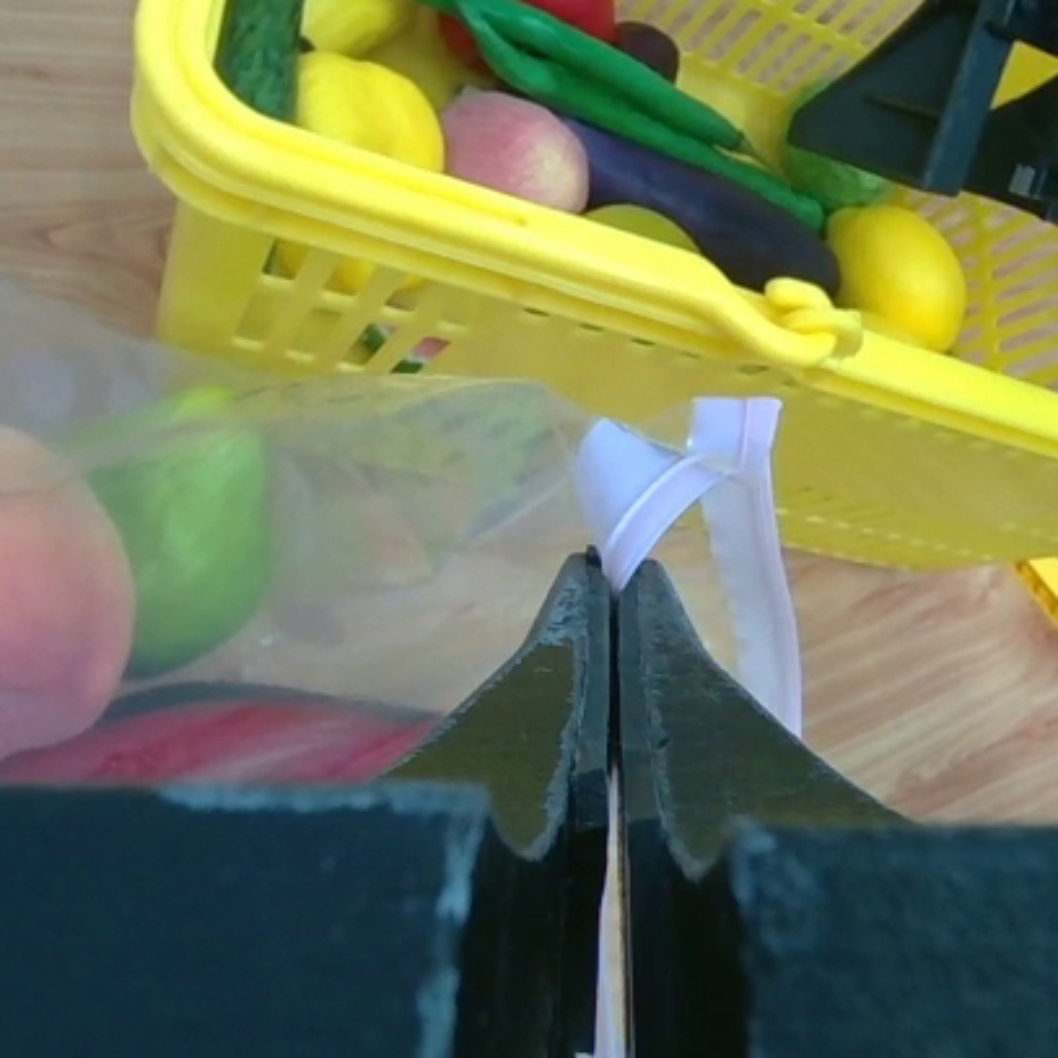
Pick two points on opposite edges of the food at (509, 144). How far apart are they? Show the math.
Real size ≈ 6.0 cm
Opposite edges: (442, 123), (586, 169)
Apparent size = sqrt((586 - 442)^2 + (169 - 123)^2) = 151 px
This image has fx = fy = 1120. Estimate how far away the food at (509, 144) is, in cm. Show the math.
Distance from the camera = focal length * real size / apparent size = 1120 * 6.0 / 151 = 44.5 cm
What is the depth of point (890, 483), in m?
0.378
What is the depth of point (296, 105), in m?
0.386
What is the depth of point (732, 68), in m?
0.600
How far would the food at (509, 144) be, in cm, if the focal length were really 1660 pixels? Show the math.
Distance from the camera = focal length * real size / apparent size = 1660 * 6.0 / 151 = 66.0 cm
